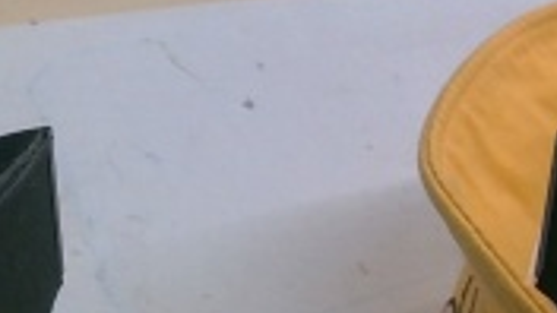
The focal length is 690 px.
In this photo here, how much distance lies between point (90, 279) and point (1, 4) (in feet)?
0.676

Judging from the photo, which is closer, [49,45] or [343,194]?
[343,194]

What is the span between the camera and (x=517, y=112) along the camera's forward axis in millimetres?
184

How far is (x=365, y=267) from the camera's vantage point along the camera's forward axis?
25.9 cm

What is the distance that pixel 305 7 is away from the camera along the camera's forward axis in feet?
1.313

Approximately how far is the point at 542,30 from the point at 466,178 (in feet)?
0.206

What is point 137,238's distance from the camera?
252 mm

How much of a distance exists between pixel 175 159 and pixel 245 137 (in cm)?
3.5

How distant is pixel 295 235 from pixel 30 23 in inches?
7.42

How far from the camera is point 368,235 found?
0.890ft

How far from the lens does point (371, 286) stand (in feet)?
0.829

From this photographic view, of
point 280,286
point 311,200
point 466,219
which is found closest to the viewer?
point 466,219

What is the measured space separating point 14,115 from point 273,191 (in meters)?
0.118

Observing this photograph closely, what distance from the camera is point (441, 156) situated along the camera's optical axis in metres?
0.153

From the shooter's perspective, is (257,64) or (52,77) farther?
(257,64)

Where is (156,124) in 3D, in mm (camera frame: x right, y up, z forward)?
(-54, 14, 302)

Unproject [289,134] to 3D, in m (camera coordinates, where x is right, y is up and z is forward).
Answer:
(0.004, 0.010, 0.311)

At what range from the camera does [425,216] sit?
28.4cm

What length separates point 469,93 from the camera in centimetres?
17.2

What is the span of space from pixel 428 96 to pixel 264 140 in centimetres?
9.6

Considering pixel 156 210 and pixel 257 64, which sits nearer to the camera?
pixel 156 210

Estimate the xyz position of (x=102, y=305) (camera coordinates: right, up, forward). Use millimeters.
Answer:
(-59, -50, 228)

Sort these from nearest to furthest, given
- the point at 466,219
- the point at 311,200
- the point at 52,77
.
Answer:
the point at 466,219 → the point at 311,200 → the point at 52,77
